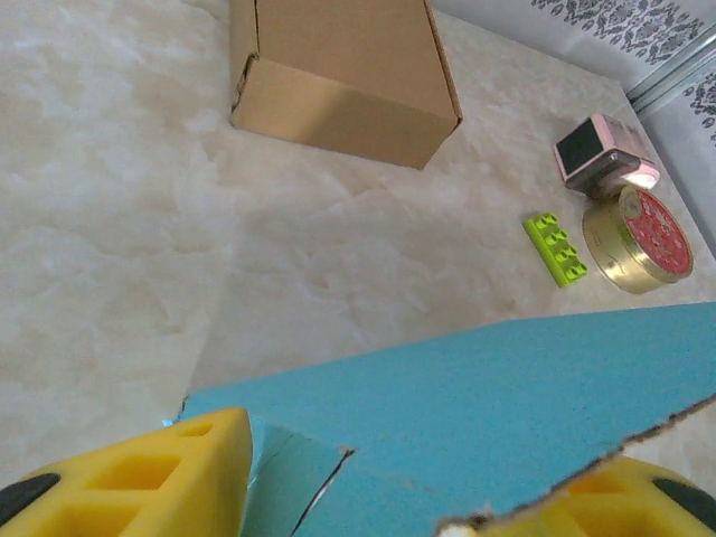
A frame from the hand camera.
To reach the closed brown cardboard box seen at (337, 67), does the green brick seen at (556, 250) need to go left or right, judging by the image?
left
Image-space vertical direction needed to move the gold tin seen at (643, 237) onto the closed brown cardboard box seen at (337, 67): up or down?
up
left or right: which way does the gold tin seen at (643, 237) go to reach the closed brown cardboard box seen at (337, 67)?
left
